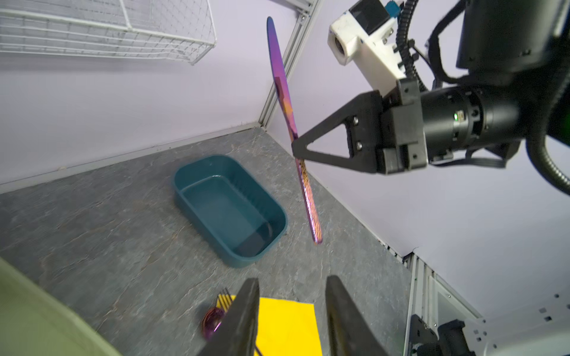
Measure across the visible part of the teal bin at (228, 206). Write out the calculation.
True size ≈ 25.0 cm
Edge pixels: (191, 163), (266, 250)
Apparent size = √((266 − 191)² + (250 − 163)²) = 115 px
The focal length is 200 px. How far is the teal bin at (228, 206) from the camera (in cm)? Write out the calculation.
Depth = focal length × true size / apparent size = 200 × 25.0 / 115 = 43.5 cm
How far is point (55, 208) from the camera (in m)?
0.335
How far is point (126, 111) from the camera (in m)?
0.420
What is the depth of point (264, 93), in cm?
75.5
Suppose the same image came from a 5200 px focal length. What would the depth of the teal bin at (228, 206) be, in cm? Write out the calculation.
Depth = focal length × true size / apparent size = 5200 × 25.0 / 115 = 1130.4 cm
